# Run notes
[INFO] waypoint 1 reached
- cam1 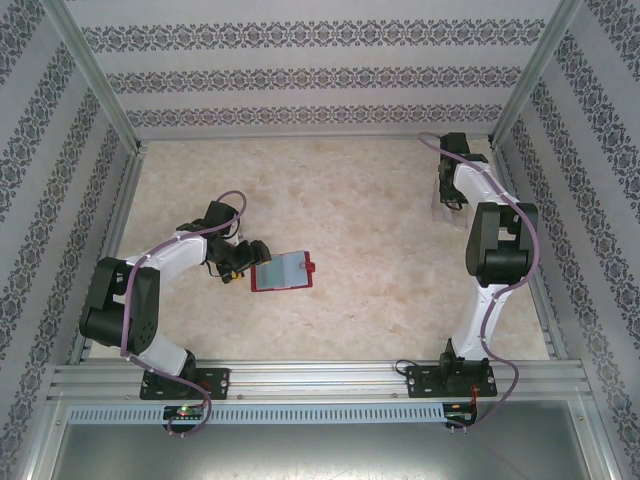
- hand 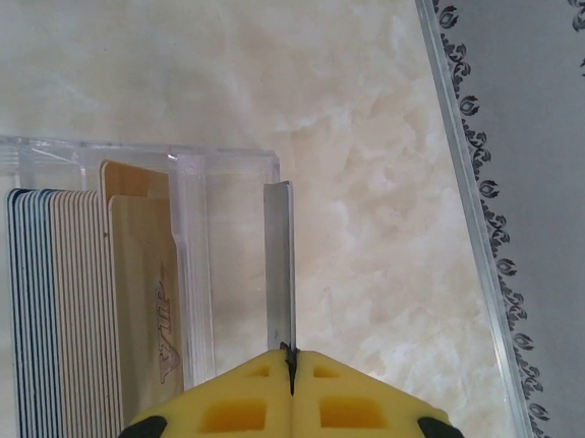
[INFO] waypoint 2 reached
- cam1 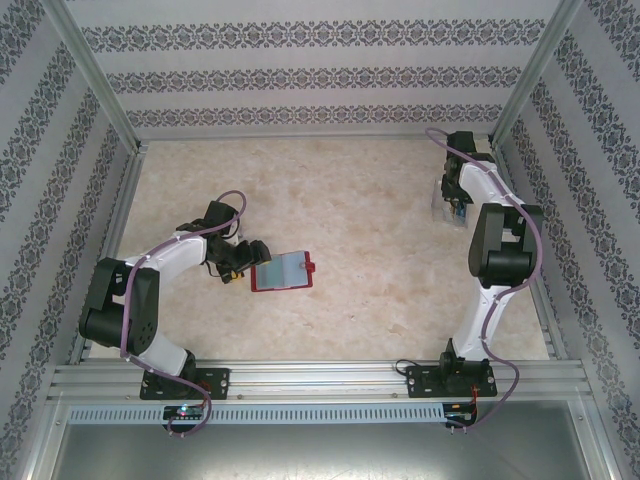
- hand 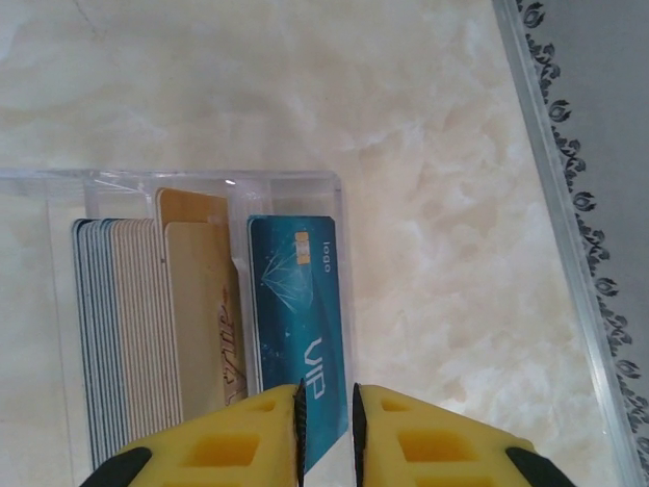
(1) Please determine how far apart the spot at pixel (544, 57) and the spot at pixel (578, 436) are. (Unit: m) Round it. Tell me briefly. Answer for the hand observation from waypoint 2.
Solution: Looks like 0.22 m.
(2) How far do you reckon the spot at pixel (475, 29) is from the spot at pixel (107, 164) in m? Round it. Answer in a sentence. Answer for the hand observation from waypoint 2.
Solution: It comes to 0.17 m.
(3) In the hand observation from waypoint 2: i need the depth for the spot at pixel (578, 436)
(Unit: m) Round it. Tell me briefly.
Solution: 0.21 m, roughly.
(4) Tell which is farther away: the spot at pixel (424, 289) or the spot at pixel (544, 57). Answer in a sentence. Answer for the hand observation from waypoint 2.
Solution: That would be the spot at pixel (544, 57).
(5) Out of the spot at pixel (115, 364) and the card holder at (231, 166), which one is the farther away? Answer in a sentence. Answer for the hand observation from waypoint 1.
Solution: That would be the card holder at (231, 166).
